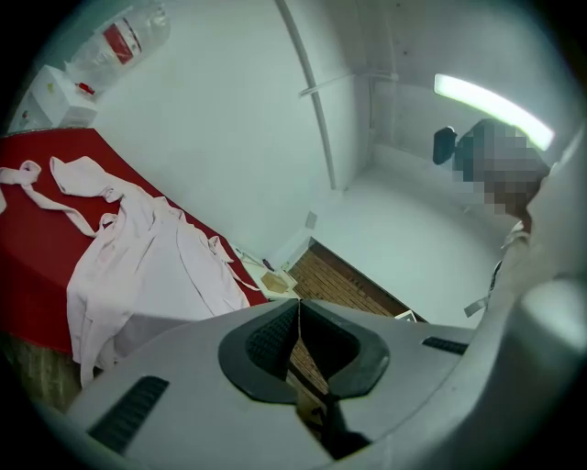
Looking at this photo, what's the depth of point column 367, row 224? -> 164 cm, roughly.
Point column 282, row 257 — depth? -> Somewhere near 172 cm.
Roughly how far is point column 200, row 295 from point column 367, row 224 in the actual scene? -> 178 cm or so.
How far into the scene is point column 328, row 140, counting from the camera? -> 124 cm from the camera.
